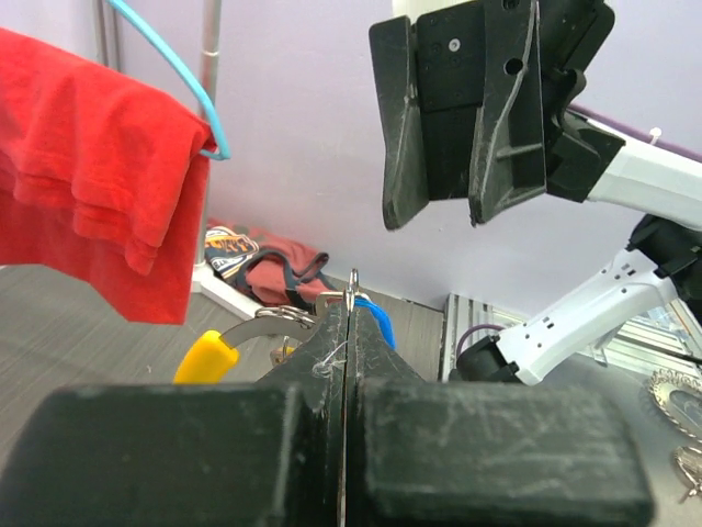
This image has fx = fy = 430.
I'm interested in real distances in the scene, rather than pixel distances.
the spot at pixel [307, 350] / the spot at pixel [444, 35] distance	19.6 cm
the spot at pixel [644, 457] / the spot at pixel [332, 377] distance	75.6 cm
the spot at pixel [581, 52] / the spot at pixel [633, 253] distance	28.2 cm
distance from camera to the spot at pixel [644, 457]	63.6 cm
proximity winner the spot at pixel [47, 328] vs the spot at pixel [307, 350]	The spot at pixel [307, 350]
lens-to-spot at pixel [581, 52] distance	28.4 cm
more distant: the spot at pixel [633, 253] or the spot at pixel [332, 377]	The spot at pixel [633, 253]
